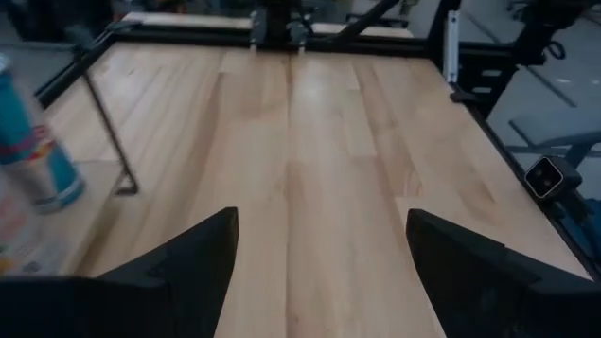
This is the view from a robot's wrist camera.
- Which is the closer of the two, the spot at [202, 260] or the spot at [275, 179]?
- The spot at [202, 260]
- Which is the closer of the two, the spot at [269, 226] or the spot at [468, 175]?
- The spot at [269, 226]
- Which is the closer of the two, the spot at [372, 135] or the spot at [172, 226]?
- The spot at [172, 226]
